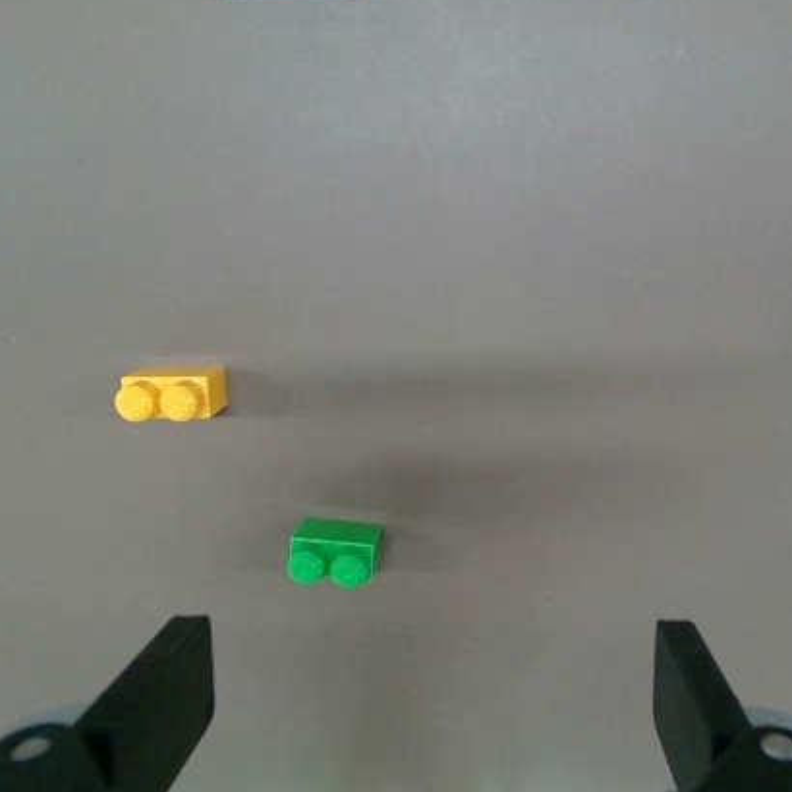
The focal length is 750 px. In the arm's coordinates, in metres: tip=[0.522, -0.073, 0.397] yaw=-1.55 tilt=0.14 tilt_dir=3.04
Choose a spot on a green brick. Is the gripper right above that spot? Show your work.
Green brick: pixel (335, 553)
Going straight down, the gripper lands at: (480, 313)
Gap right in the image ≈ -0.110 m
Gap up in the image ≈ -0.171 m
Image right, in the arm's axes = (cos(yaw), sin(yaw)) = (cos(-1.55), sin(-1.55)) = (0.021, -1.000)
Image up, in the arm's axes = (-sin(yaw), cos(yaw)) = (1.000, 0.021)
Move = gap right * image right + gap up * image up = -0.110 * (0.021, -1.000) + (-0.171) * (1.000, 0.021) = (-0.173, 0.106) m
New position = tip + move = (0.522, -0.073) + (-0.173, 0.106) = (0.349, 0.033) m
Distance to move = sqrt((-0.173)^2 + 0.106^2) = 0.203 m
Lined up (within 0.02 m)? 0.203 >= 0.02, so no
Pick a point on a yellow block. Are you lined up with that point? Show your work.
Yellow block: pixel (169, 398)
Going straight down, the gripper lands at: (480, 313)
Gap right in the image ≈ -0.217 m
Gap up in the image ≈ -0.048 m
Image right, in the arm's axes = (cos(yaw), sin(yaw)) = (cos(-1.55), sin(-1.55)) = (0.021, -1.000)
Image up, in the arm's axes = (-sin(yaw), cos(yaw)) = (1.000, 0.021)
Move = gap right * image right + gap up * image up = -0.217 * (0.021, -1.000) + (-0.048) * (1.000, 0.021) = (-0.053, 0.216) m
New position = tip + move = (0.522, -0.073) + (-0.053, 0.216) = (0.469, 0.143) m
Distance to move = sqrt((-0.053)^2 + 0.216^2) = 0.222 m
Lined up (within 0.02 m)? 0.222 >= 0.02, so no
